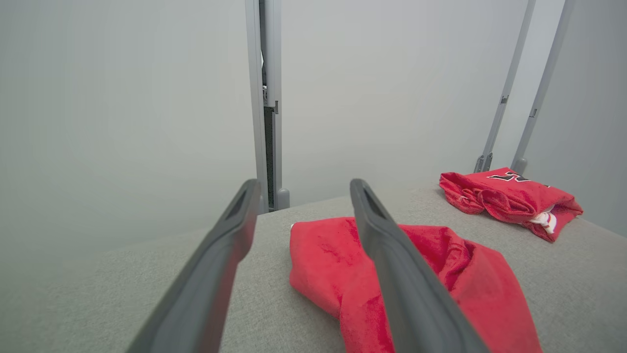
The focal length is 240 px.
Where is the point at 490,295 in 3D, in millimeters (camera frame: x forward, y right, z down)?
(195, 148, 107)

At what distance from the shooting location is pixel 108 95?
0.394 meters

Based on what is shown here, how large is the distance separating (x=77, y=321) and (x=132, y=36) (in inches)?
16.01

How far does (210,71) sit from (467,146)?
93.5 cm

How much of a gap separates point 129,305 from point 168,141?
1.013ft

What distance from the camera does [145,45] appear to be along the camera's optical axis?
39.1 cm

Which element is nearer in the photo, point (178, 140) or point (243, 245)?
point (243, 245)

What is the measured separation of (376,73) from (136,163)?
594 millimetres

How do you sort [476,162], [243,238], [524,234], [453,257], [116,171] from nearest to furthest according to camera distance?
1. [243,238]
2. [453,257]
3. [524,234]
4. [116,171]
5. [476,162]

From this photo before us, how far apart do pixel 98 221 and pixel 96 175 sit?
3.92 inches

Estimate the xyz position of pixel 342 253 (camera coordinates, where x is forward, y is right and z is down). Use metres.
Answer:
(0.254, 0.031, 0.090)

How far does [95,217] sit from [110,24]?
13.93 inches

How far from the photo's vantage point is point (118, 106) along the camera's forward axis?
405 millimetres

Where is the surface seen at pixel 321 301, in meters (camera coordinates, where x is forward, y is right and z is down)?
(0.215, 0.007, 0.120)

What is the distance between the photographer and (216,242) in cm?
6.9

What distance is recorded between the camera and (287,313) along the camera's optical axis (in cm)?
23.2

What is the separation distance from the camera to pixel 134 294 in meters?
0.250

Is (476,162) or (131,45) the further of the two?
(476,162)

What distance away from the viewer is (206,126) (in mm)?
481

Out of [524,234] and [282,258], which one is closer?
[282,258]

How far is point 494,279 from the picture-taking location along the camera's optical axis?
7.99 inches

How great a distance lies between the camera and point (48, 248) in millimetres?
429

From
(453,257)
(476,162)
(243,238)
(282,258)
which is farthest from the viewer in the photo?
(476,162)
